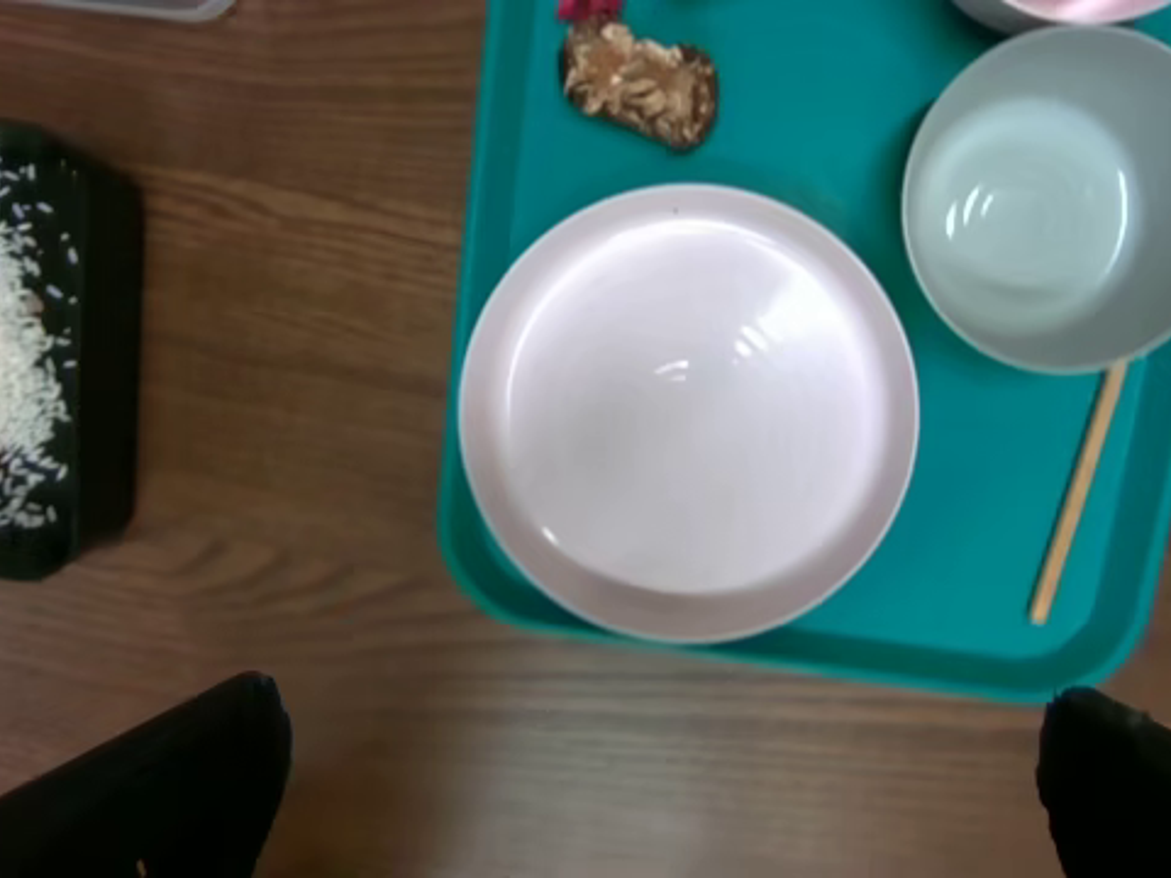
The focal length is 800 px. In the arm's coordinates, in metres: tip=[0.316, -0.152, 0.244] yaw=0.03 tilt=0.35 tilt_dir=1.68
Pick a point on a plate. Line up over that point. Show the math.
Plate: pixel (691, 418)
Spot straight below the gripper: (682, 458)
Error right in the picture ≈ 0.004 m
Error up in the picture ≈ 0.017 m
Picture right, in the arm's axes = (cos(yaw), sin(yaw)) = (cos(0.03), sin(0.03)) = (1.000, 0.030)
Picture up, in the arm's axes = (-sin(yaw), cos(yaw)) = (-0.030, 1.000)
Move = error right × picture right + error up × picture up = 0.004 × (1.000, 0.030) + 0.017 × (-0.030, 1.000) = (0.003, 0.017) m
Goal = tip + move = (0.316, -0.152) + (0.003, 0.017) = (0.319, -0.135) m
Length of the move = √(0.003² + 0.017²) = 0.017 m
Lined up to begin with (within 0.02 m)? 0.017 < 0.02, so yes
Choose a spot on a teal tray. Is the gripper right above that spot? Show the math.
Teal tray: pixel (837, 69)
Spot straight below the gripper: (682, 458)
Error right in the picture ≈ 0.061 m
Error up in the picture ≈ 0.160 m
Picture right, in the arm's axes = (cos(yaw), sin(yaw)) = (cos(0.03), sin(0.03)) = (1.000, 0.030)
Picture up, in the arm's axes = (-sin(yaw), cos(yaw)) = (-0.030, 1.000)
Move = error right × picture right + error up × picture up = 0.061 × (1.000, 0.030) + 0.160 × (-0.030, 1.000) = (0.056, 0.162) m
Goal = tip + move = (0.316, -0.152) + (0.056, 0.162) = (0.372, 0.010) m
Length of the move = √(0.056² + 0.162²) = 0.171 m
Lined up (within 0.02 m)? 0.171 ≥ 0.02, so no
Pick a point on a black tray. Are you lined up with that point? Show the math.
Black tray: pixel (89, 193)
Spot straight below the gripper: (682, 458)
Error right in the picture ≈ -0.236 m
Error up in the picture ≈ 0.105 m
Picture right, in the arm's axes = (cos(yaw), sin(yaw)) = (cos(0.03), sin(0.03)) = (1.000, 0.030)
Picture up, in the arm's axes = (-sin(yaw), cos(yaw)) = (-0.030, 1.000)
Move = error right × picture right + error up × picture up = -0.236 × (1.000, 0.030) + 0.105 × (-0.030, 1.000) = (-0.239, 0.098) m
Goal = tip + move = (0.316, -0.152) + (-0.239, 0.098) = (0.077, -0.054) m
Length of the move = √((-0.239)² + 0.098²) = 0.258 m
Lined up (within 0.02 m)? 0.258 ≥ 0.02, so no
